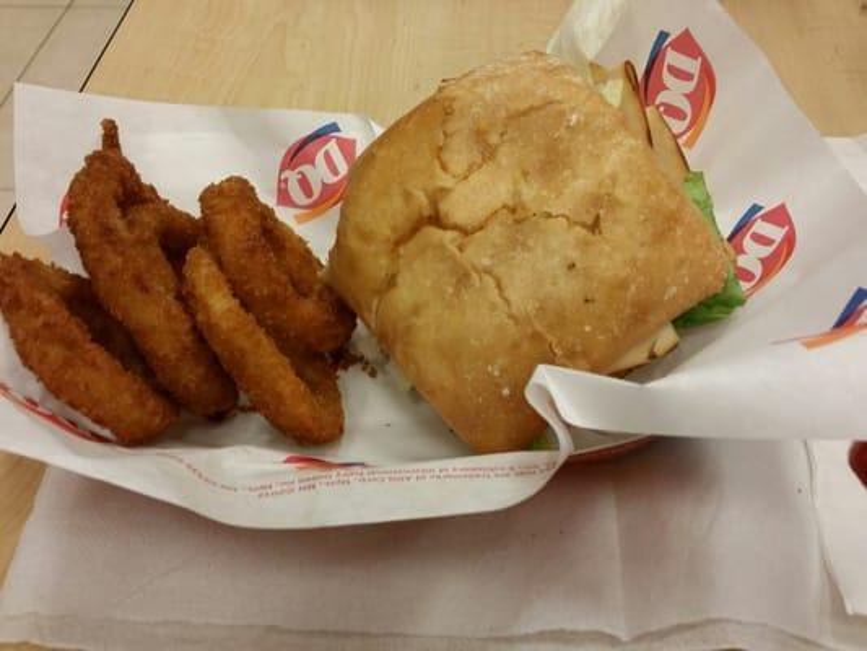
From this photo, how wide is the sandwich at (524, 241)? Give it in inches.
4.3
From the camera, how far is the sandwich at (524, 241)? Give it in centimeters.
35.5
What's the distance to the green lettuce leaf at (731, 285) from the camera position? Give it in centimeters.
37.8
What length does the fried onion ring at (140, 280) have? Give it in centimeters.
8.7
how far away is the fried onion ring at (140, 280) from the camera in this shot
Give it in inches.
14.7
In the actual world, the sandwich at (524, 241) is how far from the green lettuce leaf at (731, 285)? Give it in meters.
0.071
